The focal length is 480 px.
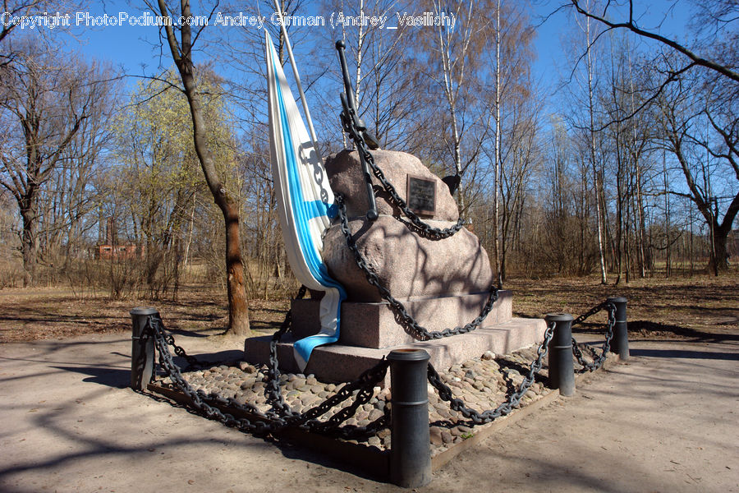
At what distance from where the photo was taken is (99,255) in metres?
16.2

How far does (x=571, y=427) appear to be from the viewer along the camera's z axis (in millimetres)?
4086

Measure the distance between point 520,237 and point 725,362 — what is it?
26.8 m

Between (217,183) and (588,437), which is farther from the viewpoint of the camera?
(217,183)

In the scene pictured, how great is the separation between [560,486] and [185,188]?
82.9 ft

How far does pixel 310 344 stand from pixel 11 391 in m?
3.59

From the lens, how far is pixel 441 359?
4766mm

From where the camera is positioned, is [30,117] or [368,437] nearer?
[368,437]

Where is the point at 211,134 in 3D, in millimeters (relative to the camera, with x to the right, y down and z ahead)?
(-7193, -5100, 21969)

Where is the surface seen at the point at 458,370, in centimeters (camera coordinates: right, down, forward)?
(89, 124, 484)

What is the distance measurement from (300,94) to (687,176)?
2546 centimetres

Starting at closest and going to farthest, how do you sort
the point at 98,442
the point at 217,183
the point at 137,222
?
1. the point at 98,442
2. the point at 217,183
3. the point at 137,222

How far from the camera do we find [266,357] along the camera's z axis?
17.5 feet

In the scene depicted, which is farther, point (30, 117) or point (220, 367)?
point (30, 117)

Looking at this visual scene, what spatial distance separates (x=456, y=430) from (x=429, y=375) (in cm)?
60

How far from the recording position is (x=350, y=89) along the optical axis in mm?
5441

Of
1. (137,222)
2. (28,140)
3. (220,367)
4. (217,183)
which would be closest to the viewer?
(220,367)

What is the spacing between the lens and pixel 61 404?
4.90m

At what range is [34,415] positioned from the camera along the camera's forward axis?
14.9 ft

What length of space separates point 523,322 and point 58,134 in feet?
79.8

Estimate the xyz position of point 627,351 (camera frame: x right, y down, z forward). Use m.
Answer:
(3.64, 1.48, 6.80)

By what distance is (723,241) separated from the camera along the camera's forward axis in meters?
23.6

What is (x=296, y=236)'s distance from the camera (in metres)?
5.07
